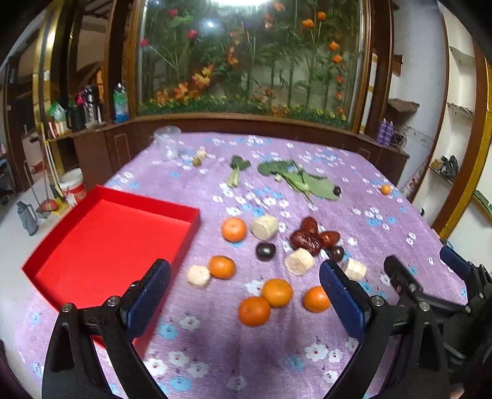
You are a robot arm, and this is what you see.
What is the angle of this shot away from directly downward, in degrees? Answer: approximately 55 deg
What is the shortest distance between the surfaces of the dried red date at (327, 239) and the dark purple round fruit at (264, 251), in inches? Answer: approximately 2.9 inches
